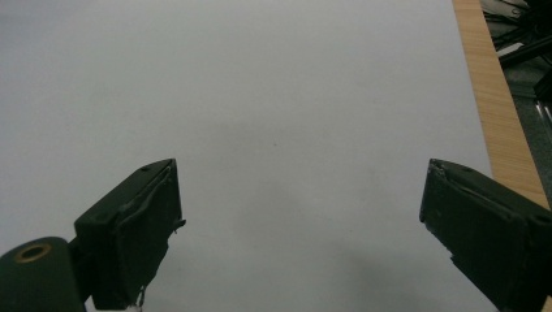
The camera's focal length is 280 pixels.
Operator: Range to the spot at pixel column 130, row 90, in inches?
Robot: 7.5 inches.
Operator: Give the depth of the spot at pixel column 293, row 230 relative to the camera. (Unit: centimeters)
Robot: 13.4 centimeters.
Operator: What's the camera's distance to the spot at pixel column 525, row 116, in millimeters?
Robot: 873 millimeters.
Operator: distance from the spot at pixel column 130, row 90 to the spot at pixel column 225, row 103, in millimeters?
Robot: 67 millimeters.
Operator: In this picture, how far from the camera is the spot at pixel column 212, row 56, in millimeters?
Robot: 210 millimeters.
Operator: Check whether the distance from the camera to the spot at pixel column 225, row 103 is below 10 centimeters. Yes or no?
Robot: No.
